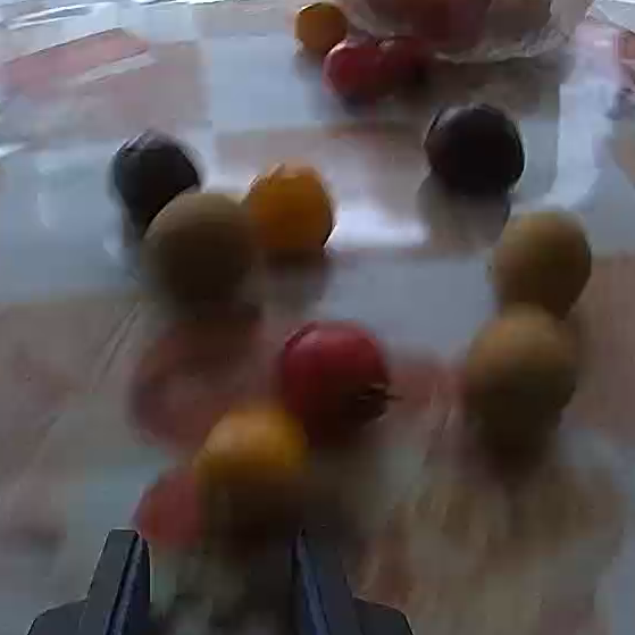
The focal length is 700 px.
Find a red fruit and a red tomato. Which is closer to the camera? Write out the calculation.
Red fruit: at (328, 369), depth ~ 13.4 cm
Red tomato: at (404, 57), depth ~ 21.3 cm
Comparison: 13.4 < 21.3
Closer to the camera: red fruit
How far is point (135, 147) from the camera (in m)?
0.17
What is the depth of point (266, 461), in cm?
12.3
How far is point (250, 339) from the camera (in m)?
0.16
